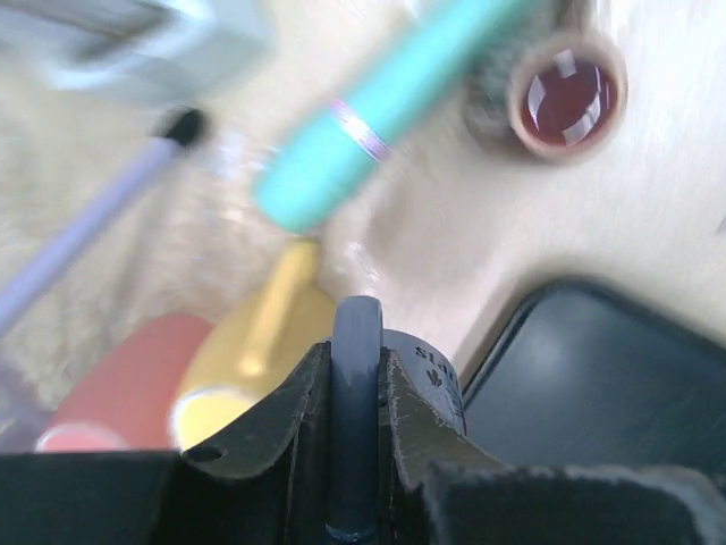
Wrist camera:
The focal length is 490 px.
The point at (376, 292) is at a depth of 30.5 centimeters.
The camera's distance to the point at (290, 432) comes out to 8.2 centimeters.
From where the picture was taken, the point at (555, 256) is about 28.1 centimeters away.
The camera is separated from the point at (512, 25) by 22.1 centimeters.
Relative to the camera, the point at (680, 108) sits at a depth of 24.6 centimeters.
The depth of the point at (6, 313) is 21.2 centimeters.
